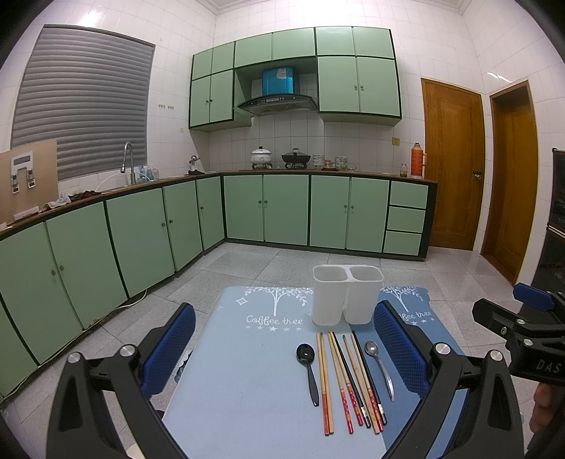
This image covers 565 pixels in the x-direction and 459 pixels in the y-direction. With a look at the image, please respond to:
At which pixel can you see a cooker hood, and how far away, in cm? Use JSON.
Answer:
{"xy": [277, 101], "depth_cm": 192.6}

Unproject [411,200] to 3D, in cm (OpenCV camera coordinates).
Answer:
(114.7, -27.4, 172.6)

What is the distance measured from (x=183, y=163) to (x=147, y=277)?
149.9 centimetres

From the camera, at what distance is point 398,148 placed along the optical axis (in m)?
2.09

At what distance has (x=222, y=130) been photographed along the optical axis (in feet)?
8.72

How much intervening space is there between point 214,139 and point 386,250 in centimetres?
251.3

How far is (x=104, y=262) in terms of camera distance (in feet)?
3.36

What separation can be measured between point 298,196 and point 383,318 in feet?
6.55

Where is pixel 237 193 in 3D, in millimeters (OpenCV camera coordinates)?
(-463, -372, 2239)

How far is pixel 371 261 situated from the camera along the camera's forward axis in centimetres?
191.1

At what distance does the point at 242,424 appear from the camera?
0.23 metres

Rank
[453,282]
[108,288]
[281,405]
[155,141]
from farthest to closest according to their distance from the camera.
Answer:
1. [155,141]
2. [453,282]
3. [108,288]
4. [281,405]

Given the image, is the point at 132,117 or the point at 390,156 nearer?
the point at 132,117

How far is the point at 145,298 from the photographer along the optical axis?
1323mm

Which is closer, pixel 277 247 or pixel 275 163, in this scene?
pixel 277 247

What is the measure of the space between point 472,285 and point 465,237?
1047mm

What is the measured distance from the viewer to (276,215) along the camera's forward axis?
2.18 m

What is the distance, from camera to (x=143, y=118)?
65.09 inches

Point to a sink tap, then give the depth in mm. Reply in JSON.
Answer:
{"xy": [132, 169], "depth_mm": 1537}
